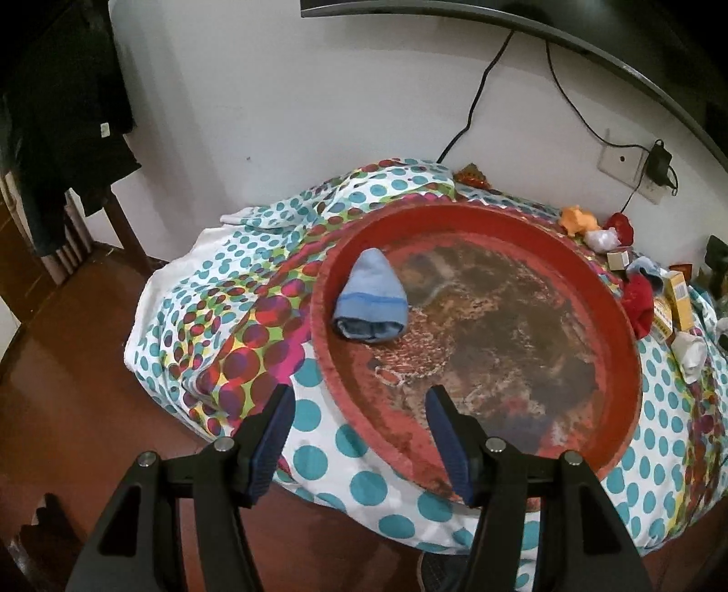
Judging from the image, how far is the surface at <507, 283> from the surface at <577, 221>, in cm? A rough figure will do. 22 cm.
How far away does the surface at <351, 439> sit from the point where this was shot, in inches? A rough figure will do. 7 in.
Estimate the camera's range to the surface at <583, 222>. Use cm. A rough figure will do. 32 cm.
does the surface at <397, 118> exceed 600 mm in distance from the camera No.
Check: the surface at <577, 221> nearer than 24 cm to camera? No.
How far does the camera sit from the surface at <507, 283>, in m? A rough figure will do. 0.27 m.
